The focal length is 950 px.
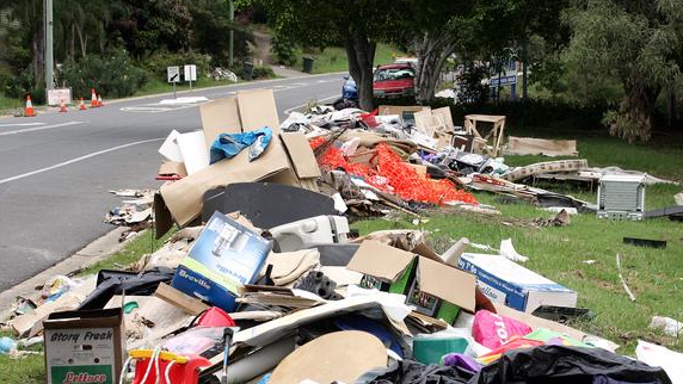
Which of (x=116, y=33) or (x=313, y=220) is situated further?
(x=116, y=33)

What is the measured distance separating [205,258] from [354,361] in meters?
1.88

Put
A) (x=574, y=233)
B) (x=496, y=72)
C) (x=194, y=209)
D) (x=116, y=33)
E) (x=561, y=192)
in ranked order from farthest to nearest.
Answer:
(x=116, y=33) > (x=496, y=72) > (x=561, y=192) > (x=574, y=233) > (x=194, y=209)

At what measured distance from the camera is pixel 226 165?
385 inches

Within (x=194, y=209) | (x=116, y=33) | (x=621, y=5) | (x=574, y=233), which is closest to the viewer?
(x=194, y=209)

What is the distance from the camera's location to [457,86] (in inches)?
1301

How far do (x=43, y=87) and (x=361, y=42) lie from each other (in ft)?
56.4

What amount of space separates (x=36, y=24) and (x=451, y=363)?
4343 centimetres

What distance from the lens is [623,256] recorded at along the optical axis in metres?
10.3

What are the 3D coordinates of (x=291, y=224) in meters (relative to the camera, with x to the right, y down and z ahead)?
(-0.43, 0.28, 8.27)

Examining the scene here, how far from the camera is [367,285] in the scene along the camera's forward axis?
21.6 feet

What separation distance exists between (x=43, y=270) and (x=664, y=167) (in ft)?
47.6

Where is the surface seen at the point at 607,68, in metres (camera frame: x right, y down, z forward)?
(4.93, -2.29, 17.77)

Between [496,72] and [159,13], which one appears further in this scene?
[159,13]

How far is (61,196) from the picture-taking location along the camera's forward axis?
13546 mm

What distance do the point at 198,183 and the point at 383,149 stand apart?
551cm

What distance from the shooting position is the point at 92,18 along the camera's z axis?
4883 cm

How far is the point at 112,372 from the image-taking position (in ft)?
17.7

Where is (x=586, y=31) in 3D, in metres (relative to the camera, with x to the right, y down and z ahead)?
(4.51, -2.95, 17.61)

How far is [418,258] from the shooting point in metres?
6.50

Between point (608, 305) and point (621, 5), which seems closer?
point (608, 305)

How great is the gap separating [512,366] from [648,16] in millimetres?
16690

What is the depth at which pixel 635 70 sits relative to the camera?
705 inches
